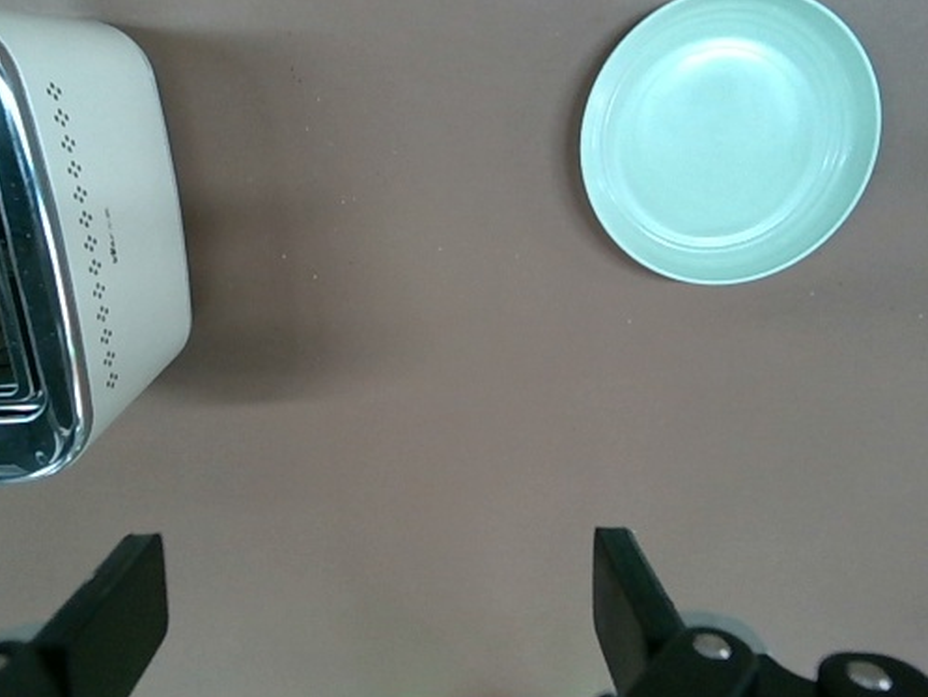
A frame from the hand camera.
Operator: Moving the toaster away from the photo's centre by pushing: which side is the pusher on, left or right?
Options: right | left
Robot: right
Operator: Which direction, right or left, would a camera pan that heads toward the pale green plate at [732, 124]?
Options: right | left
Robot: right
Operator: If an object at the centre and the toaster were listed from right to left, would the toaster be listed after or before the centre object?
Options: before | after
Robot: after
